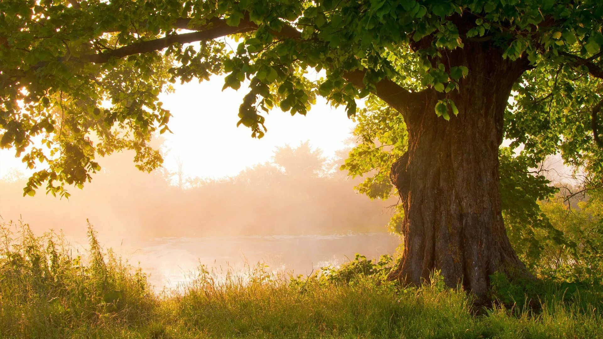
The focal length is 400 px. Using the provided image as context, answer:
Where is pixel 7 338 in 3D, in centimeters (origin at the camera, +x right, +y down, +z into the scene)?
(-318, 183, 429)

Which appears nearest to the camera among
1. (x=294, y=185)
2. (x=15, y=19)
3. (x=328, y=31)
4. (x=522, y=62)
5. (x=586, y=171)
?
(x=328, y=31)

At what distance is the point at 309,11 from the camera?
400 cm

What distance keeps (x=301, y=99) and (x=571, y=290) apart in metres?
4.19

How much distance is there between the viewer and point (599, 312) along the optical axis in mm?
4246

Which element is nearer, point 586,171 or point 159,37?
point 159,37

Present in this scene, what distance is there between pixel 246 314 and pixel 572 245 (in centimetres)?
765

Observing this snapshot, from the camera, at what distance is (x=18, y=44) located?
507cm

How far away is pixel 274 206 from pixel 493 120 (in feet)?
101

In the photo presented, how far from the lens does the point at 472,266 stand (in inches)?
230

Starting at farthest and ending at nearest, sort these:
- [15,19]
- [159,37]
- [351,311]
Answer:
1. [159,37]
2. [15,19]
3. [351,311]

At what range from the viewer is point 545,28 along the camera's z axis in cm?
446

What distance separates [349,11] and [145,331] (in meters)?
4.06

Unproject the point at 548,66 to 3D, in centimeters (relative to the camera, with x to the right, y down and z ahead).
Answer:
(610, -255, 980)

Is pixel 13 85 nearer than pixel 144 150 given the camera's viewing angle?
Yes

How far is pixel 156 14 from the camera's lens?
232 inches

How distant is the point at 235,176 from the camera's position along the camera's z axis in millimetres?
39188

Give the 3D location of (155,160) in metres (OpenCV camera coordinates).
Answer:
(-3.60, -0.23, 9.77)

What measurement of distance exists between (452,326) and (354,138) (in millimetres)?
43959

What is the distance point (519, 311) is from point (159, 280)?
1466 cm

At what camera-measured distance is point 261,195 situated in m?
37.5

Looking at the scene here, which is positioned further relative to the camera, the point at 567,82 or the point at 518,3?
the point at 567,82

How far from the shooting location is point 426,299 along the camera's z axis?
15.9 feet
